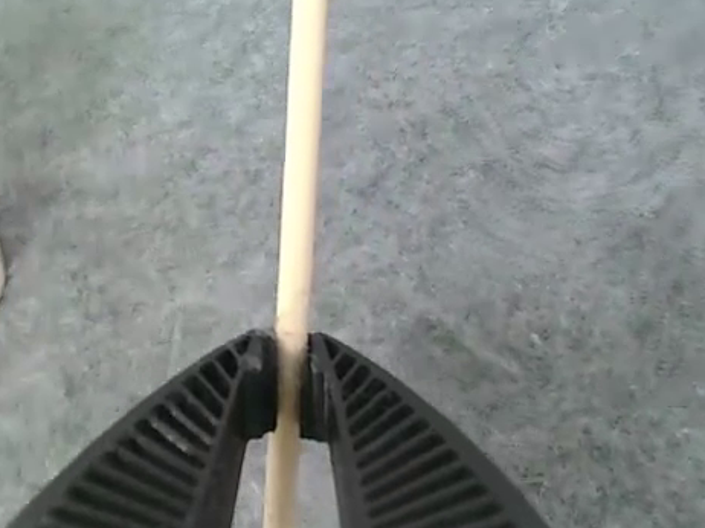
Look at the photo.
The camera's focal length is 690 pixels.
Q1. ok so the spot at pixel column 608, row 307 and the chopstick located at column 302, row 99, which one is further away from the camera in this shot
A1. spot at pixel column 608, row 307

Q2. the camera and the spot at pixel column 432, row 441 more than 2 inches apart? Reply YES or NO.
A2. YES

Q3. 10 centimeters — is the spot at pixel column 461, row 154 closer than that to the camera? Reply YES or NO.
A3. NO

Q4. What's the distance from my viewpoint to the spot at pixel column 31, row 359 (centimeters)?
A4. 23.4

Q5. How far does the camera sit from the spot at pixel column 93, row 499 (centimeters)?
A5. 8.8

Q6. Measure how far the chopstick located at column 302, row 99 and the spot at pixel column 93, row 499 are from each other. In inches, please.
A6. 3.1

